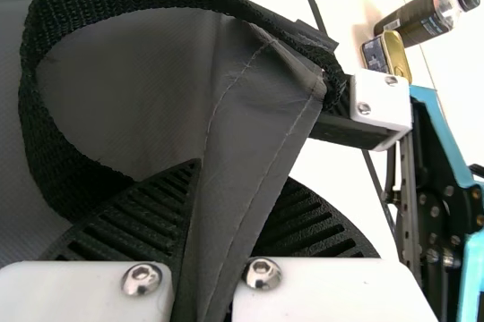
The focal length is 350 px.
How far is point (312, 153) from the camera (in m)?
0.507
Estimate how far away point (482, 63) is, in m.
0.689
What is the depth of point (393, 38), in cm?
60.5
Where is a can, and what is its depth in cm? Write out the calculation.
Pixel: (384, 54)
Endpoints: (364, 65), (405, 54)
Size in pixels = √((405 − 364)² + (65 − 54)²) = 42 px
Physical size ≈ 7.2 cm
Distance from the camera = focal length × physical size ÷ size in pixels = 350 × 7.2 ÷ 42 = 60.0 cm
